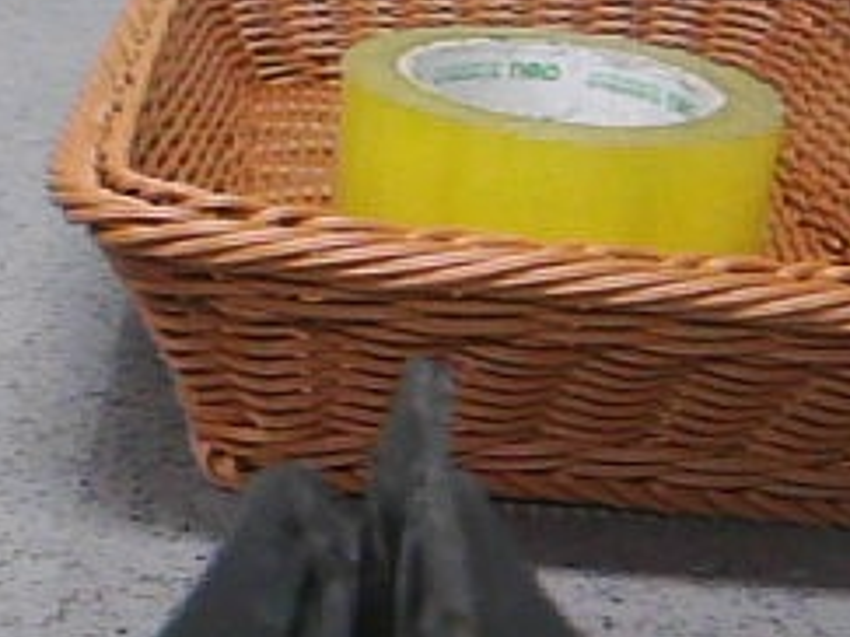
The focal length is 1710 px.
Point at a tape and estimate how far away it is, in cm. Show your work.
Location: (498, 131)
Edge pixels: (342, 117), (778, 155)
Size in pixels = sqrt((778 - 342)**2 + (155 - 117)**2) = 438 px
True size ~ 10.4 cm
Distance from the camera = focal length * true size / size in pixels = 1710 * 10.4 / 438 = 40.6 cm
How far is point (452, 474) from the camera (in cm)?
11.3
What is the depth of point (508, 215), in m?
0.388
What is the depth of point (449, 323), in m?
0.305
